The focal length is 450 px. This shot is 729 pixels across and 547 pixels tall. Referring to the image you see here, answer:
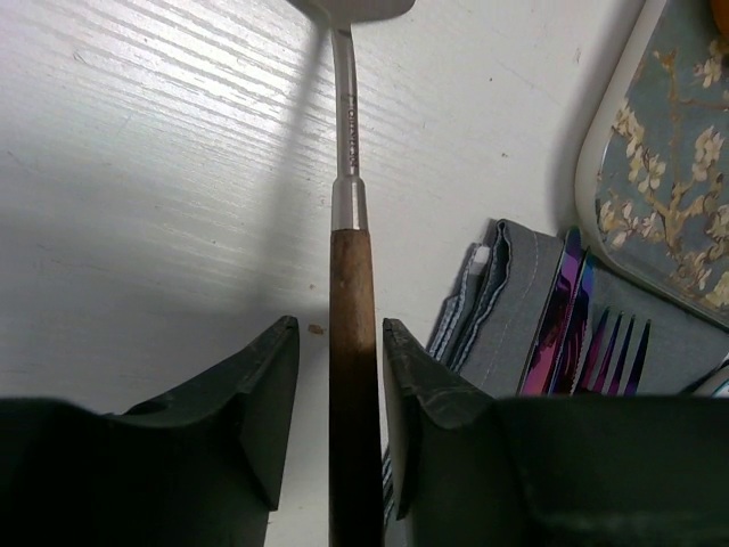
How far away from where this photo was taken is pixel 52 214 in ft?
0.386

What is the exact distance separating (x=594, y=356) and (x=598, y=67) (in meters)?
0.137

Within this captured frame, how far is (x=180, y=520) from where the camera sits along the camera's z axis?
0.063 m

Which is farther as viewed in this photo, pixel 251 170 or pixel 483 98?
pixel 483 98

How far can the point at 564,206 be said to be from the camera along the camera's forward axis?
0.198 meters

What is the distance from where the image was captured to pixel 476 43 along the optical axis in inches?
6.23

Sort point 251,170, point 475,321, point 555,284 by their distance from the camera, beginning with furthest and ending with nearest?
point 555,284
point 475,321
point 251,170

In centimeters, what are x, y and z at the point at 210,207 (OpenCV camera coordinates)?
(-4.4, -2.1, 13.5)

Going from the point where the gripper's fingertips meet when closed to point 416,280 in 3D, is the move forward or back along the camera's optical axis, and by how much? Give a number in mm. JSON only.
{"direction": "forward", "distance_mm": 25}

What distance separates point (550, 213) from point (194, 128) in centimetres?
15.0

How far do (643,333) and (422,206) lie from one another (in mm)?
163

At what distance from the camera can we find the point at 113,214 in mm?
124

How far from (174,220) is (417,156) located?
0.085 meters

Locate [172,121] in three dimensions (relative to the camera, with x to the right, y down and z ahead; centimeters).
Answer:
(-5.1, -4.4, 12.4)

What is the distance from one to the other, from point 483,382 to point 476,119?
10.9 cm

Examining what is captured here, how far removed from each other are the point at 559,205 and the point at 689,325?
5.43 inches

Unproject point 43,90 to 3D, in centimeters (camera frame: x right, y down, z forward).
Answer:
(-7.8, -4.7, 11.0)

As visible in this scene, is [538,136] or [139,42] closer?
[139,42]

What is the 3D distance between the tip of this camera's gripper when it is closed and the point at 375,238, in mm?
36

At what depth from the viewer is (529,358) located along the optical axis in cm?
20.9

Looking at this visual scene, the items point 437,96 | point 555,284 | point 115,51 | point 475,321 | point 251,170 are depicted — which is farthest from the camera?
point 555,284

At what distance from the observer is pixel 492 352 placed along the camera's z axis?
0.190 meters

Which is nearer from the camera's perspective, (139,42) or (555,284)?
(139,42)

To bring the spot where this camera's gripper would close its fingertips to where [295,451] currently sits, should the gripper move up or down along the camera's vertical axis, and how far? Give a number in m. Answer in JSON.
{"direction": "down", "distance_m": 0.050}

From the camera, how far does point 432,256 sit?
0.574ft

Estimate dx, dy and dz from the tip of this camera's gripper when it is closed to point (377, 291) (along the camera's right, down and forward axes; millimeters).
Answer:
(13, -12, 19)

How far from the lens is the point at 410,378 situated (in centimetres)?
9.3
